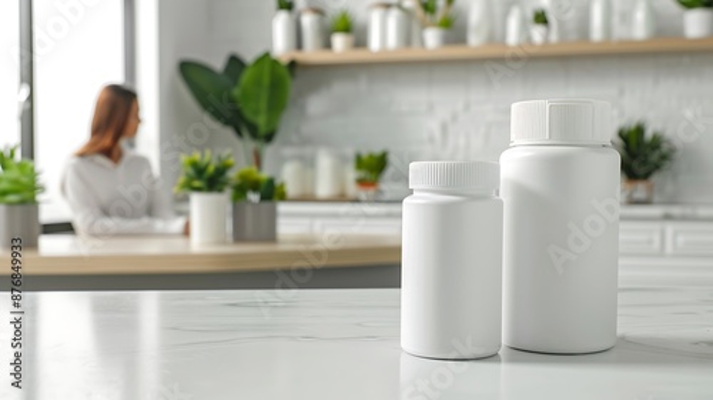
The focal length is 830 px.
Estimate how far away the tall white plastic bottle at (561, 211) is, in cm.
64.6
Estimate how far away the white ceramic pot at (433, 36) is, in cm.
421.9
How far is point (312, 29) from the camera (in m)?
4.438
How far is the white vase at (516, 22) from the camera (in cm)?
410.2
